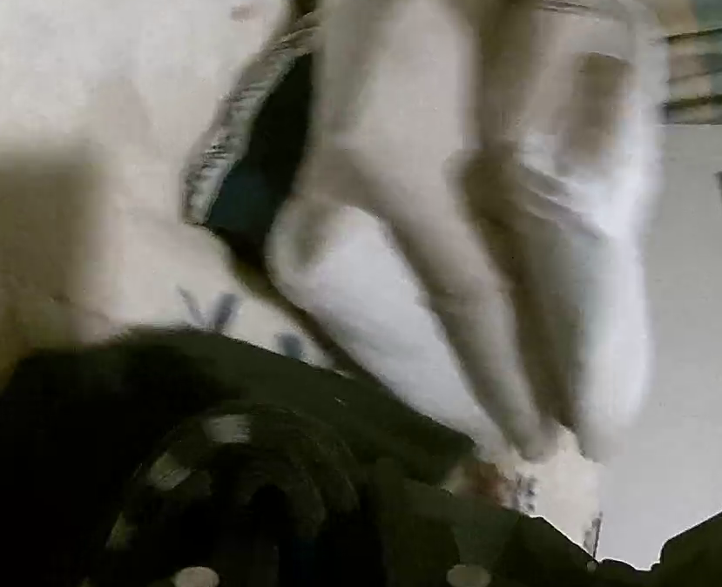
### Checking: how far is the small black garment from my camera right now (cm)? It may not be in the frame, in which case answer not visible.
Around 15.5 centimeters

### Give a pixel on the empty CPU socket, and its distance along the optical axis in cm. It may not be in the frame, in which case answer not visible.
not visible

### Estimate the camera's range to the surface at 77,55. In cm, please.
Around 16.2 centimeters

